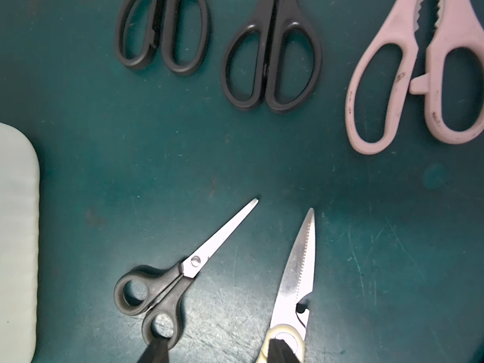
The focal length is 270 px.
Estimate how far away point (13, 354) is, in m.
0.225
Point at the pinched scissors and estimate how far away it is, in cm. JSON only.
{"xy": [459, 32], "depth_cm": 15.1}
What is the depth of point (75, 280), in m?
0.238
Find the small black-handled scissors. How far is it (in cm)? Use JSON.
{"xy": [167, 287], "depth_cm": 21.2}
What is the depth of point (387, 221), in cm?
17.2
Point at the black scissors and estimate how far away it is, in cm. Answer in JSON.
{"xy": [272, 27], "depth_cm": 18.2}
